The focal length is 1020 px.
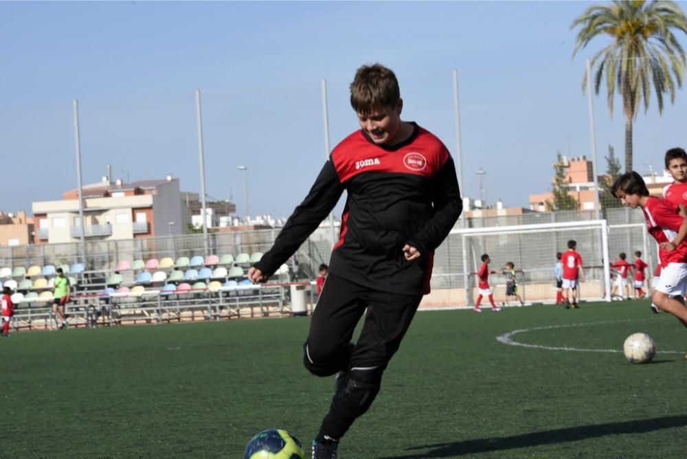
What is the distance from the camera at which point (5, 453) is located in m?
6.19

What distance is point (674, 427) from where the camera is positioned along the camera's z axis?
5875mm

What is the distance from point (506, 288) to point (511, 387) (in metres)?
22.3

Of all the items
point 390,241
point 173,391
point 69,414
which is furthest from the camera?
point 173,391

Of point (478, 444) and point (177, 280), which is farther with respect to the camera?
point (177, 280)

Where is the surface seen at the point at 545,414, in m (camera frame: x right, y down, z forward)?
(1.33, 1.22, 6.69)

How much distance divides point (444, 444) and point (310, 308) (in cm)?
2532

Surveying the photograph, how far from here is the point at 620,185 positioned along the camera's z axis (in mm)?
8945

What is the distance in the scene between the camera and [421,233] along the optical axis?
16.7ft

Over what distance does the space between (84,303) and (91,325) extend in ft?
4.54

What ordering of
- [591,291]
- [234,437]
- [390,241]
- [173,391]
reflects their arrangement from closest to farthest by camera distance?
[390,241]
[234,437]
[173,391]
[591,291]

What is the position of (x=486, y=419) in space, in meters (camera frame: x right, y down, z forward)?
(0.93, 1.23, 6.59)

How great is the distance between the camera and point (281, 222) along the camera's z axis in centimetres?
6231

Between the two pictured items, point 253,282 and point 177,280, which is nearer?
point 253,282

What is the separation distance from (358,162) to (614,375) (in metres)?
4.49

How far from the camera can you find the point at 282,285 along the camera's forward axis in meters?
29.2

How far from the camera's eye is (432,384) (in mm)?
8867

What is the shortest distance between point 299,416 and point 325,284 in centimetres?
214

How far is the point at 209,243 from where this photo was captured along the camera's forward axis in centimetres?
3209

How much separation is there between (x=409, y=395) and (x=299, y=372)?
2798 millimetres

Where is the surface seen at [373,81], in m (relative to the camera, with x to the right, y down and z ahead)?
(0.15, -0.72, 4.93)

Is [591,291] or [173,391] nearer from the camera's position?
[173,391]

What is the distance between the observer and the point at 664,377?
330 inches
